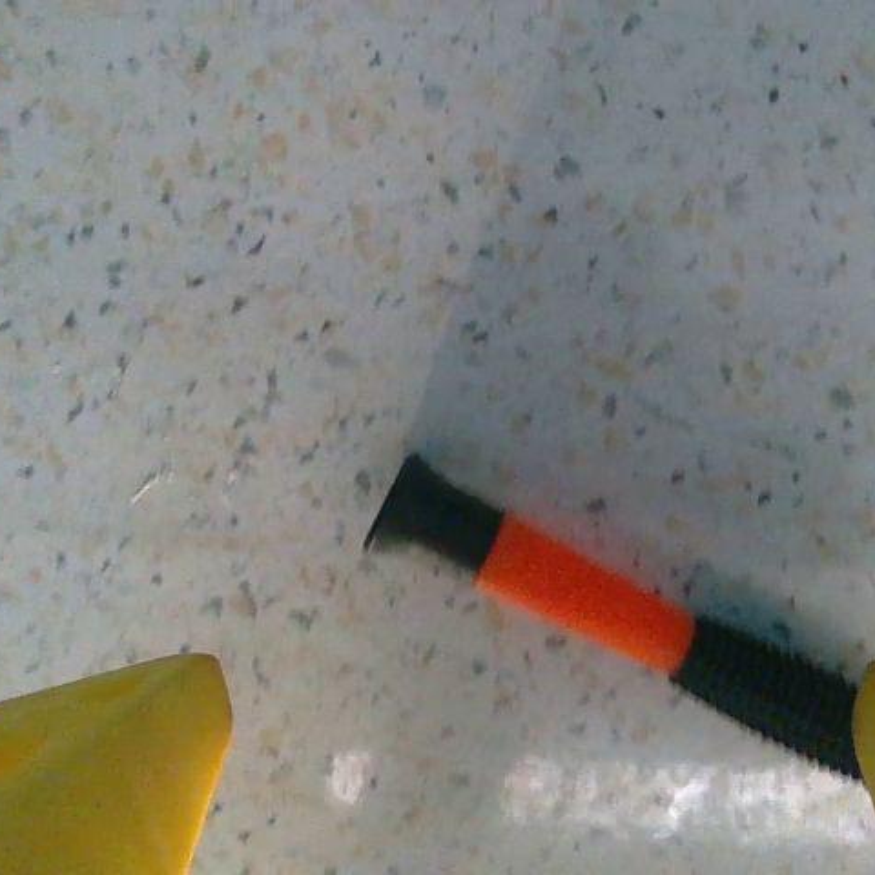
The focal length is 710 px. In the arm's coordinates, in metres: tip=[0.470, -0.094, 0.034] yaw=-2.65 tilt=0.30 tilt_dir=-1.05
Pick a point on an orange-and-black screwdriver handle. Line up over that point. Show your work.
Orange-and-black screwdriver handle: at (797, 702)
Where the gripper would land: (540, 629)
Offset right in the picture ≈ 0.038 m
Offset up in the picture ≈ -0.008 m
Picture right, in the arm's axes = (cos(yaw), sin(yaw)) = (cos(-2.65), sin(-2.65)) = (-0.882, -0.472)
Picture up, in the arm's axes = (-sin(yaw), cos(yaw)) = (0.472, -0.882)
Move = offset right * picture right + offset up * picture up = 0.038 * (-0.882, -0.472) + (-0.008) * (0.472, -0.882) = (-0.037, -0.011) m
Goal = tip + move = (0.470, -0.094) + (-0.037, -0.011) = (0.433, -0.105) m
Length of the move = sqrt((-0.037)^2 + (-0.011)^2) = 0.039 m
Already lined up (within 0.02 m)? 0.039 >= 0.02, so no
